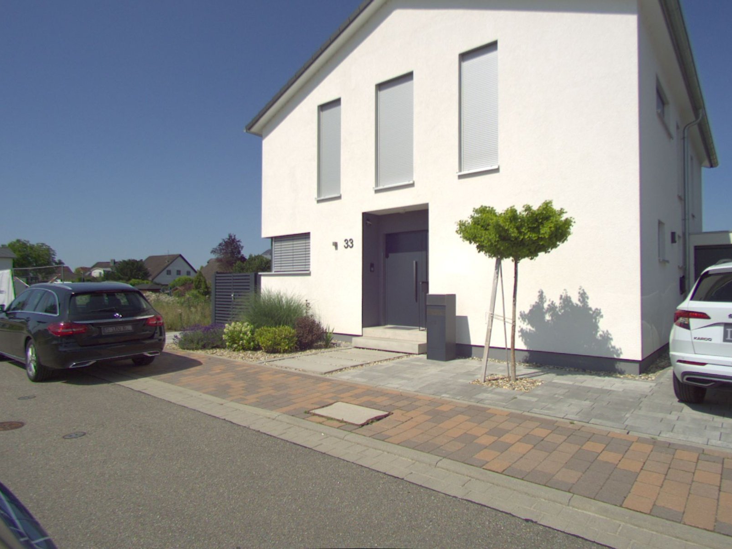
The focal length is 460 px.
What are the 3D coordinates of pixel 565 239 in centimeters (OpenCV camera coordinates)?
(257, -43, 588)

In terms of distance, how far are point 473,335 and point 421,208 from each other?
2934 millimetres

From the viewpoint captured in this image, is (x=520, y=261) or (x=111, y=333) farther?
(x=111, y=333)

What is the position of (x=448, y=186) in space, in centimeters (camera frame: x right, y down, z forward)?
(158, -163, 873)

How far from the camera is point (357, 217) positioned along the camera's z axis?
10.2 meters

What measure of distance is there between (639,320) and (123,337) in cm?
769

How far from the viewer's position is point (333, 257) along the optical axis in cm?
1067

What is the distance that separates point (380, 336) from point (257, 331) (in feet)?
8.56

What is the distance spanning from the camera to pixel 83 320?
6548 millimetres

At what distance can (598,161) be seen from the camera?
7052 millimetres

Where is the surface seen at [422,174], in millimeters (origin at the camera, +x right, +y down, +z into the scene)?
(1130, -1954, 9121)

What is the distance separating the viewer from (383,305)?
34.4 feet

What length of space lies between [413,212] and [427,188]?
102 centimetres

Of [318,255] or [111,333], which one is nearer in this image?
[111,333]

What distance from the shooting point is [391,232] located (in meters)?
10.4

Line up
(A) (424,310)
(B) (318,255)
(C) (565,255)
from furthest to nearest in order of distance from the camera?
(B) (318,255) → (A) (424,310) → (C) (565,255)

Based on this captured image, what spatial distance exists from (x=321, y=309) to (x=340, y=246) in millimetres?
1573

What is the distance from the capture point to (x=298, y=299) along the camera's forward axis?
36.9 ft

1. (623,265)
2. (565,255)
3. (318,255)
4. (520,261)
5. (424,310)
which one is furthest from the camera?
(318,255)

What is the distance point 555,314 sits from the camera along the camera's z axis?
743cm

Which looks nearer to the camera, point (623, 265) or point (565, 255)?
point (623, 265)

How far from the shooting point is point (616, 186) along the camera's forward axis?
689cm

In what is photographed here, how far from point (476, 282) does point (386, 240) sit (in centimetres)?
288
